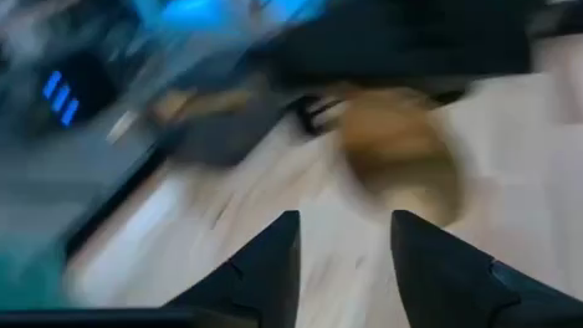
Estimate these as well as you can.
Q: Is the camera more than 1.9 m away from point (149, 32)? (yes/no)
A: yes
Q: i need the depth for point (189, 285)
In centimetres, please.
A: 34.8 cm
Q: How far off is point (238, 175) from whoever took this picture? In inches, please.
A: 18.3 in
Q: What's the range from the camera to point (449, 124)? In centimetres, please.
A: 42.7 cm
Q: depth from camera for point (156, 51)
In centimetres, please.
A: 400.7 cm
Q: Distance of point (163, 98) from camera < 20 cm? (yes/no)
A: no
